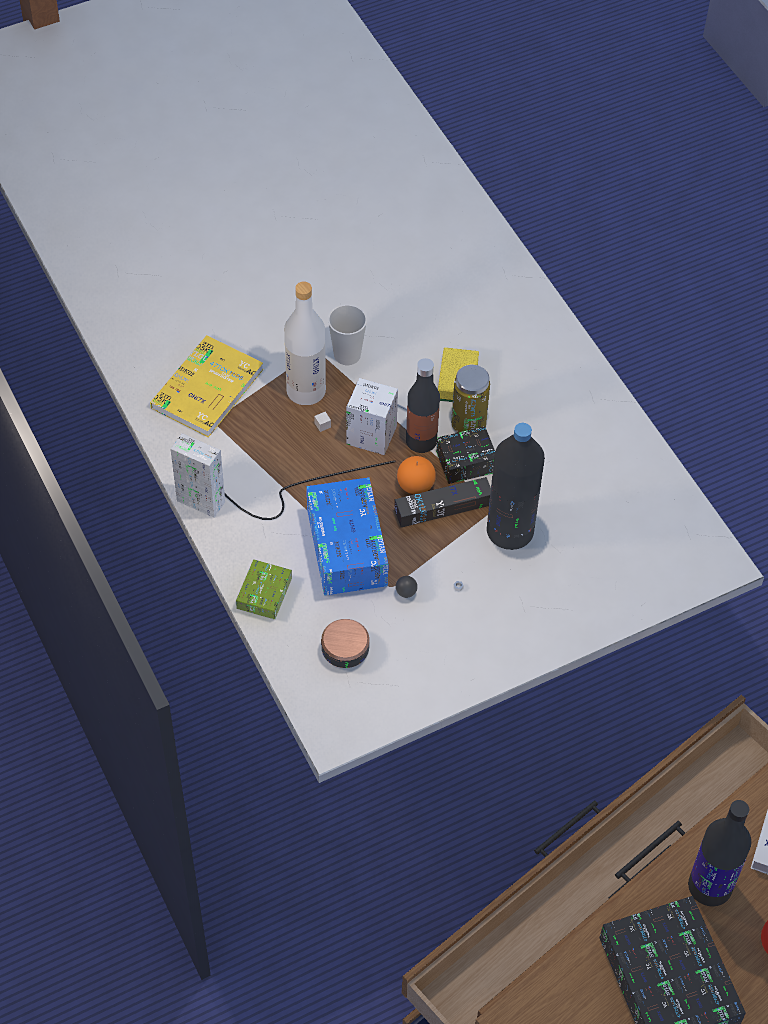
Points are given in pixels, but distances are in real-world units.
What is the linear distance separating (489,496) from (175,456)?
1.914 feet

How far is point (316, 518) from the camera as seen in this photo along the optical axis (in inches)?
139.79

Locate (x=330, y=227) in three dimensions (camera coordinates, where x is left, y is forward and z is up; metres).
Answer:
(0.110, 4.048, 0.585)

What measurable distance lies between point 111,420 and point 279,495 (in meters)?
0.984

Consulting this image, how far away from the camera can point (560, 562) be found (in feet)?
11.802

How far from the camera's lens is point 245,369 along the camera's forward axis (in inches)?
149.98

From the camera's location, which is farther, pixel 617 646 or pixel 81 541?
pixel 617 646

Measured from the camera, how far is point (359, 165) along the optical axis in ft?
13.606

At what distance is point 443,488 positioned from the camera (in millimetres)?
3641

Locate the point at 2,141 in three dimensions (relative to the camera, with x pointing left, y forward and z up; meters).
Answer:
(0.808, 4.169, 0.785)

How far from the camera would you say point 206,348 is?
12.589 feet

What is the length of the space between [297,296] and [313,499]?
0.369m

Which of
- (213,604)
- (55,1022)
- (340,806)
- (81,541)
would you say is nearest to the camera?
(81,541)

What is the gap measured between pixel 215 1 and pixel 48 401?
0.986 metres

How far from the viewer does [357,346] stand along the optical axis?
3798 millimetres

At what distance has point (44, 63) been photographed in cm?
430.3

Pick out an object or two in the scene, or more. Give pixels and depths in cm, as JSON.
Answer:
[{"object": "ball", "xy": [406, 586], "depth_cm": 351.9}, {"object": "jar", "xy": [470, 398], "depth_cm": 364.8}]

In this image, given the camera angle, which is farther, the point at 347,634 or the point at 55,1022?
the point at 55,1022
